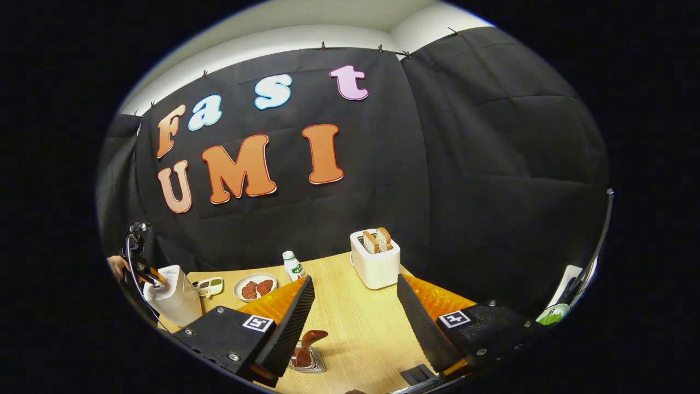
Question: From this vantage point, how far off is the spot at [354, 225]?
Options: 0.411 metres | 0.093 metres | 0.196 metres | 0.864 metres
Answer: 0.864 metres

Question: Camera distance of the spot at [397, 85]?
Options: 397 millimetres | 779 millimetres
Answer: 779 millimetres

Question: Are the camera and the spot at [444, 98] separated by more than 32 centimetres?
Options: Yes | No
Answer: Yes

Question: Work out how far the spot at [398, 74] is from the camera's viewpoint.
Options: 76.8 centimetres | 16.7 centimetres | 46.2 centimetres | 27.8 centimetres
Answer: 76.8 centimetres

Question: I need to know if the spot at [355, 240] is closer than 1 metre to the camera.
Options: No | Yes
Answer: Yes

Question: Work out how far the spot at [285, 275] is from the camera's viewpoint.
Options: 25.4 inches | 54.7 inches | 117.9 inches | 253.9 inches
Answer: 25.4 inches

